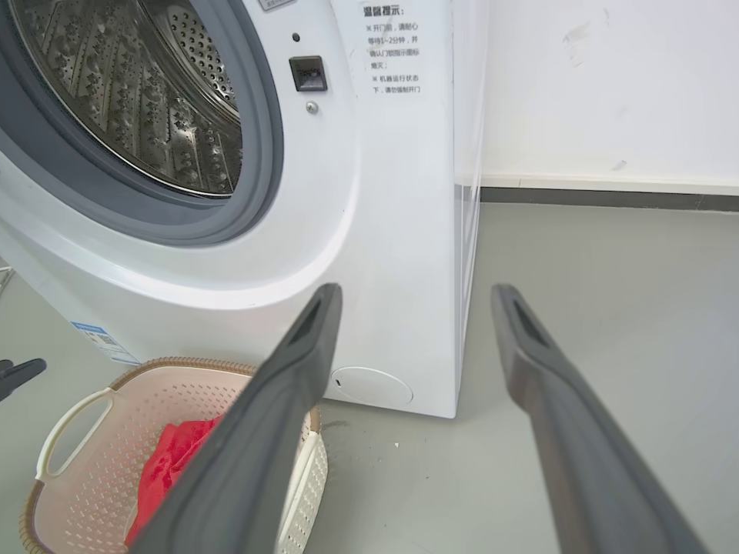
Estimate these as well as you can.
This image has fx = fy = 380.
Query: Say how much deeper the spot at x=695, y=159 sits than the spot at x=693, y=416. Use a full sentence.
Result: Relative to the spot at x=693, y=416, the spot at x=695, y=159 is further back by 8.7 inches.
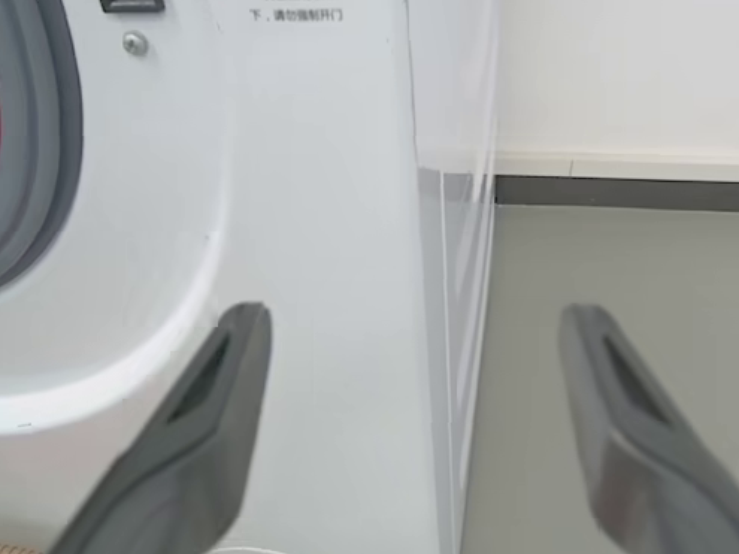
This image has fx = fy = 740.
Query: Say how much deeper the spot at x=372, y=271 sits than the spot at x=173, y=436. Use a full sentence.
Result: Relative to the spot at x=173, y=436, the spot at x=372, y=271 is further back by 8.1 inches.
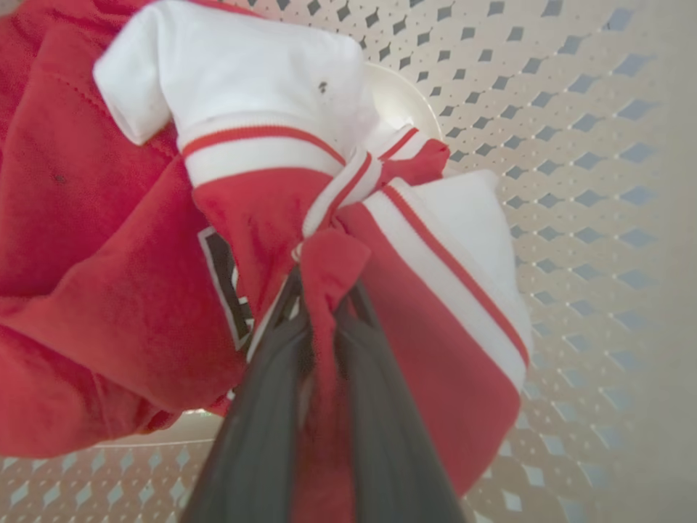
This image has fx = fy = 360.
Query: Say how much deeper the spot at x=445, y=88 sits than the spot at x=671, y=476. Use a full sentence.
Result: Relative to the spot at x=671, y=476, the spot at x=445, y=88 is further back by 2.5 inches.
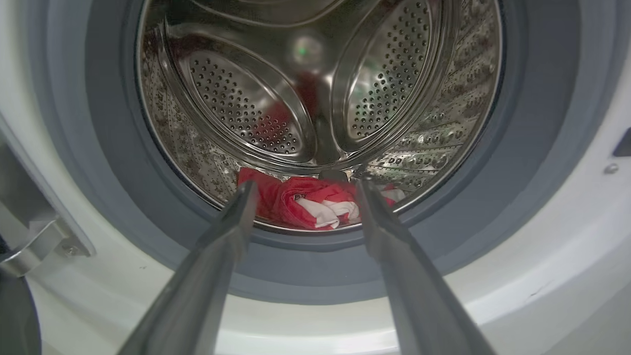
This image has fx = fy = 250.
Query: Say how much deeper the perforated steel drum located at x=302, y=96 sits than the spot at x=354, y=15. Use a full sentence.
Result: Relative to the spot at x=354, y=15, the perforated steel drum located at x=302, y=96 is further back by 3.4 inches.
